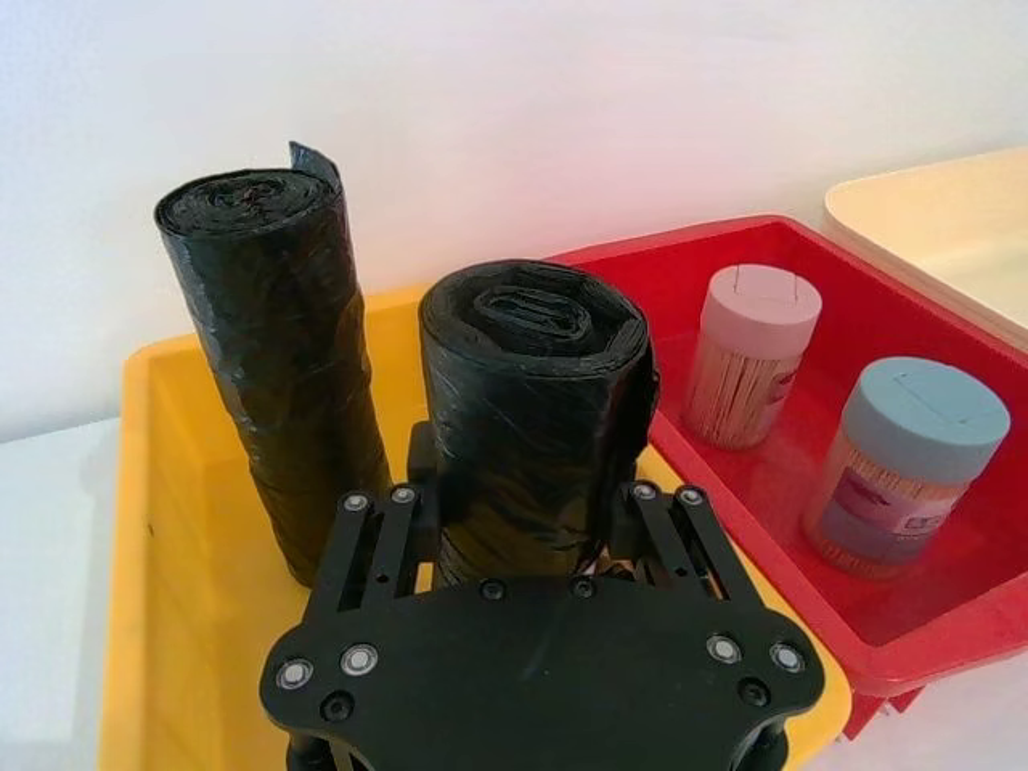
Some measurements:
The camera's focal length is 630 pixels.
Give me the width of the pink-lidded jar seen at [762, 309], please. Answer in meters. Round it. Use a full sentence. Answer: The real width of the pink-lidded jar seen at [762, 309] is roughly 0.05 m.
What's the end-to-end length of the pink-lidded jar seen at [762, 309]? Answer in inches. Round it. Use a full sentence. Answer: In real life, the pink-lidded jar seen at [762, 309] is about 4 in long.
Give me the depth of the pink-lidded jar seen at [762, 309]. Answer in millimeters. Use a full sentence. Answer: The camera is separated from the pink-lidded jar seen at [762, 309] by 302 mm.
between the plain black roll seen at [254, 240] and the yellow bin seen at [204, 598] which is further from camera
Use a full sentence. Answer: Of the pair the plain black roll seen at [254, 240] and the yellow bin seen at [204, 598], the one farther out is the yellow bin.
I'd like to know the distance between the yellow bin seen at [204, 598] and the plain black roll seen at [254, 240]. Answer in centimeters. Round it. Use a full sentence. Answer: The distance from the yellow bin seen at [204, 598] to the plain black roll seen at [254, 240] is 18 cm.
